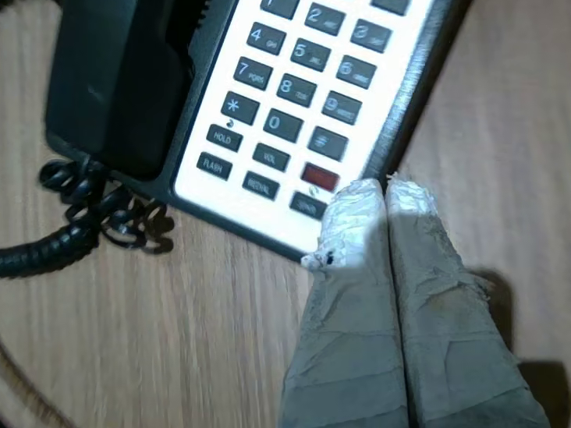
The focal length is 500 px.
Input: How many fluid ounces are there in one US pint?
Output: There are 16 US fluid ounces in one US pint.
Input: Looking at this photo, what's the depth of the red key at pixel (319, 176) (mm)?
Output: 208mm.
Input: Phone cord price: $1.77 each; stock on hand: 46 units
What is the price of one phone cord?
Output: $1.77 each
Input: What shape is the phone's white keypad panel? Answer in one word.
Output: Rectangular
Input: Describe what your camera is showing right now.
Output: A black corded desk phone with a white keypad panel sits on a wood-grain surface, with two worn, tape-wrapped gripper fingers reaching toward its lower keys.
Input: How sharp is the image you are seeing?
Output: It is somewhat soft and grainy, though the larger digits on the keys can still be read.
